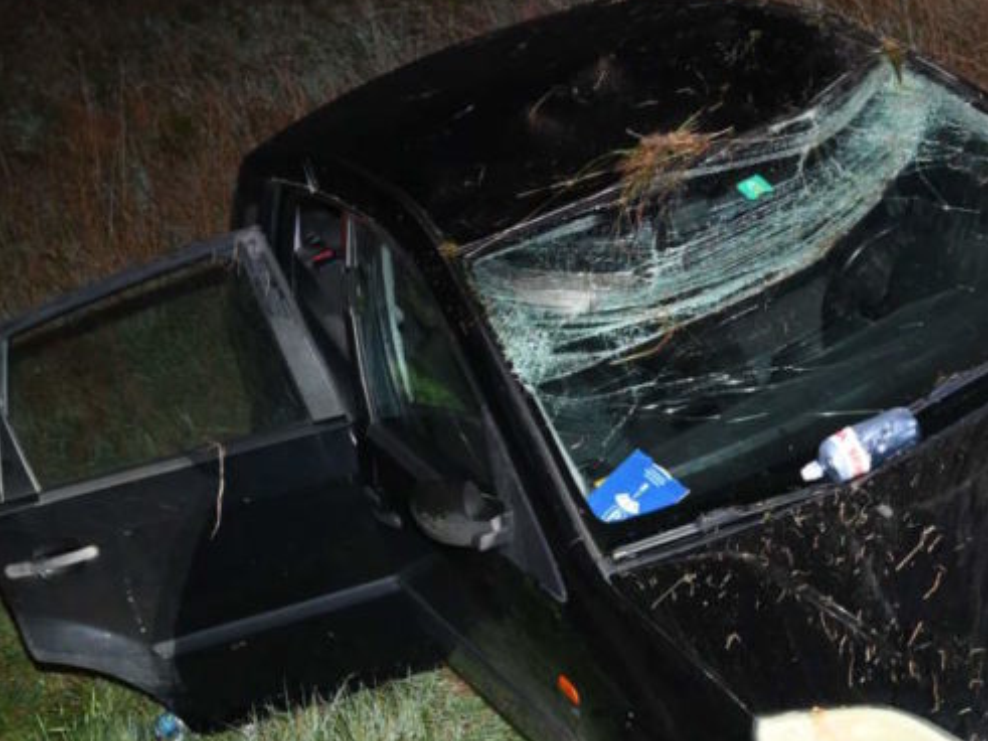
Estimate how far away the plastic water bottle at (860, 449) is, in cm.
361.9
